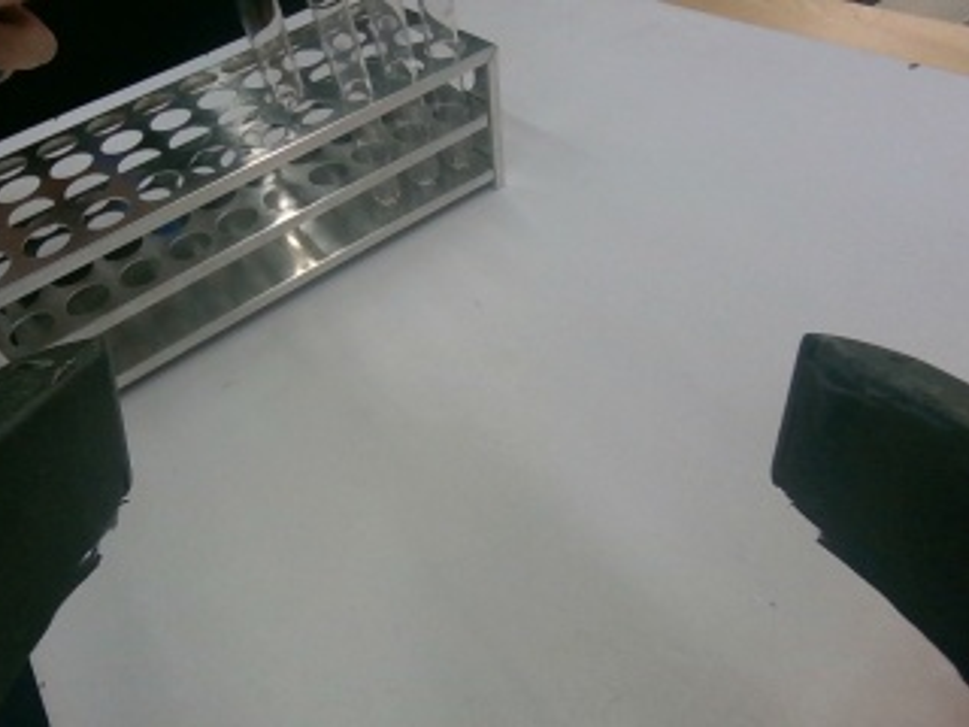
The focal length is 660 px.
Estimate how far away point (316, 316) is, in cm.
29.7
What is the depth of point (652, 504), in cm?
21.3
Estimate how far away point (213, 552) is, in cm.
22.7
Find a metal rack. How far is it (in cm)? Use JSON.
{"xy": [155, 219], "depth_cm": 24.6}
